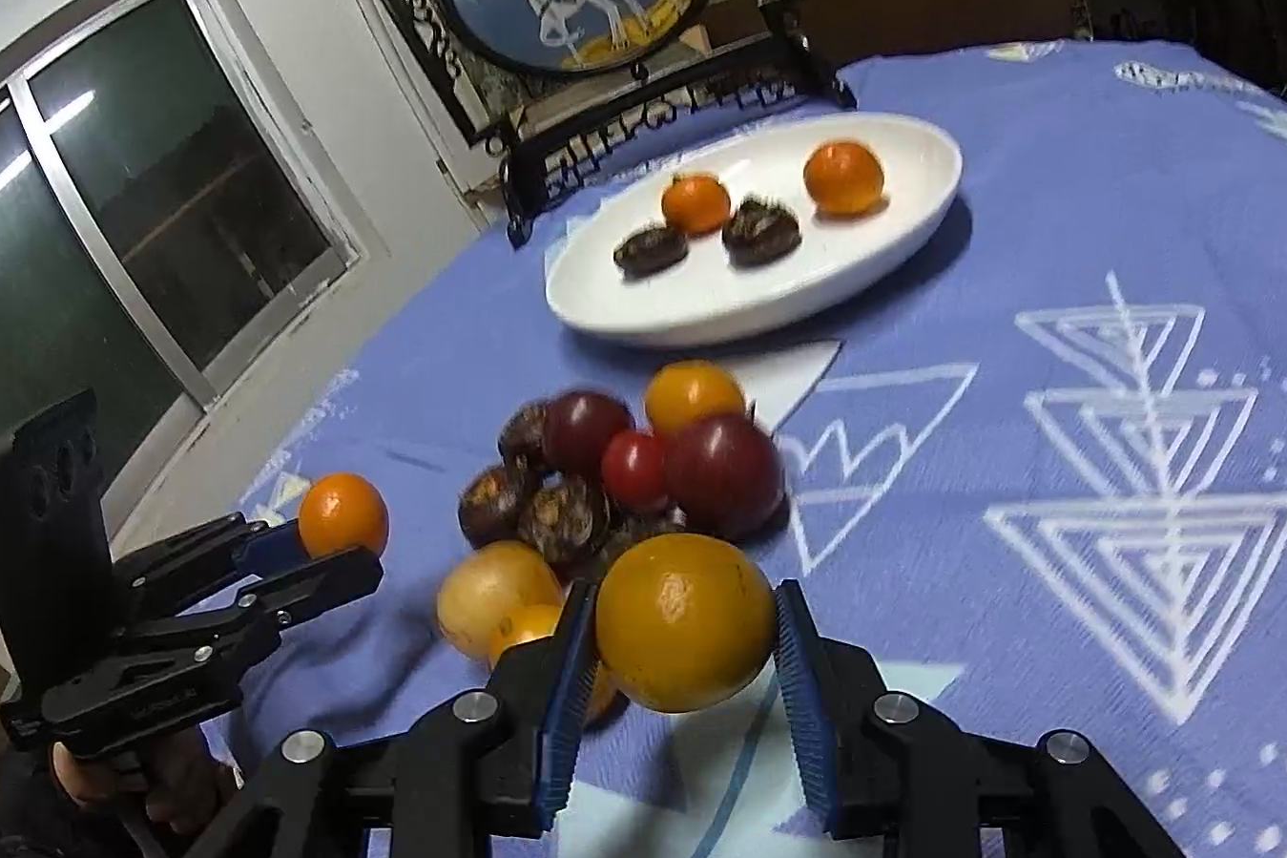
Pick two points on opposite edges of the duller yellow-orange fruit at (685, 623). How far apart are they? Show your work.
Physical span: about 3.8 cm
Opposite edges: (685, 533), (685, 712)
Span in the image = 712 - 533 = 179 px
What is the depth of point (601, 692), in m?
0.156
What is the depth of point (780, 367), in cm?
25.0
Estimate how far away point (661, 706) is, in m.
0.115
